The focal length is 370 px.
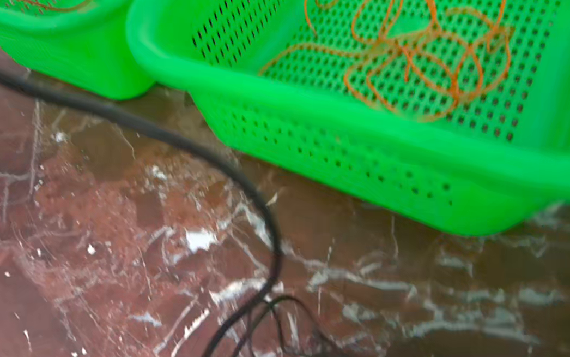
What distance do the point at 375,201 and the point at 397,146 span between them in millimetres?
86

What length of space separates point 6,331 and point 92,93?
0.688ft

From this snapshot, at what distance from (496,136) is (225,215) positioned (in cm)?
17.1

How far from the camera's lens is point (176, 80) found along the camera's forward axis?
177 mm

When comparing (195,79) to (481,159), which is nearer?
(481,159)

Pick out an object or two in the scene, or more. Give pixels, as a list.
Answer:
- black cable (275, 263)

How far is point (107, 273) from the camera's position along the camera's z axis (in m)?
0.221

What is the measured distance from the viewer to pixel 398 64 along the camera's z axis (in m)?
0.301

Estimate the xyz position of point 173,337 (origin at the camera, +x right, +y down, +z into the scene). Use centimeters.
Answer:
(-6.4, 8.5, 19.8)

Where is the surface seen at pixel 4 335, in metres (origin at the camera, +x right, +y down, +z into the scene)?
(-0.179, 0.094, 0.198)

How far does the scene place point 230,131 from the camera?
0.775ft

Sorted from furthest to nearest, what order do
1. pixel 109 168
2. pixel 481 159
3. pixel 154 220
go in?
pixel 109 168
pixel 154 220
pixel 481 159

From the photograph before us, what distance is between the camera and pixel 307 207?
24.4 cm

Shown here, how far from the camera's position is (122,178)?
0.264 meters

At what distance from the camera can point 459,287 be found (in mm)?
214

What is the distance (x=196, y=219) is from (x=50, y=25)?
15.3cm

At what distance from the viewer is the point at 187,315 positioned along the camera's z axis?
8.09 inches

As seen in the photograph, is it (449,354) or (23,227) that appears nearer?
(449,354)
